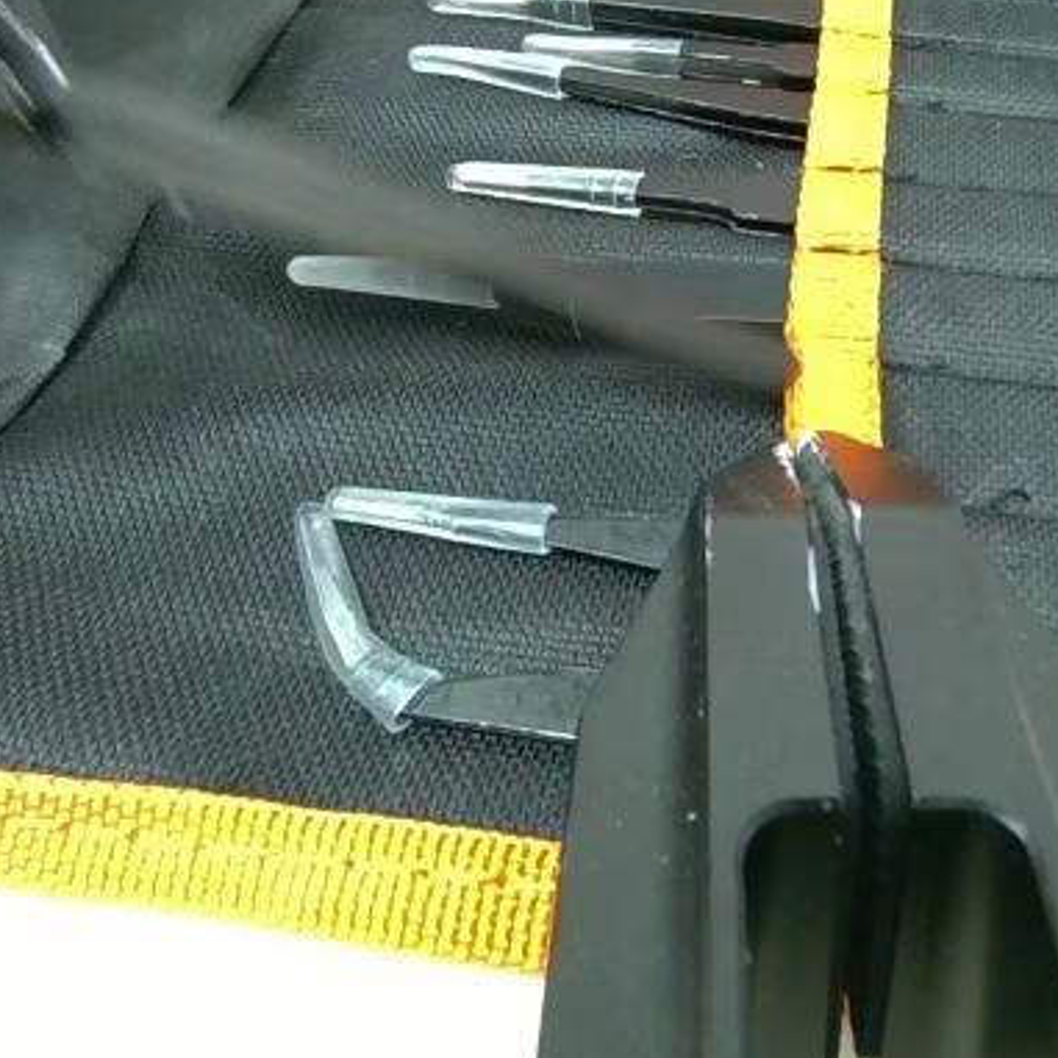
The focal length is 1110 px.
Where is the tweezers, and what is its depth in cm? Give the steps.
Position in the image: (753, 201)
Edge pixels: (453, 190), (794, 203)
Size in the image = sqrt((794 - 453)^2 + (203 - 190)^2) = 341 px
True size ≈ 4.6 cm
Distance from the camera = focal length * true size / size in the image = 1110 * 4.6 / 341 = 15.0 cm
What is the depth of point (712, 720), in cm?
6.1
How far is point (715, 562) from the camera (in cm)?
7.2
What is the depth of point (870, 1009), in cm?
6.2
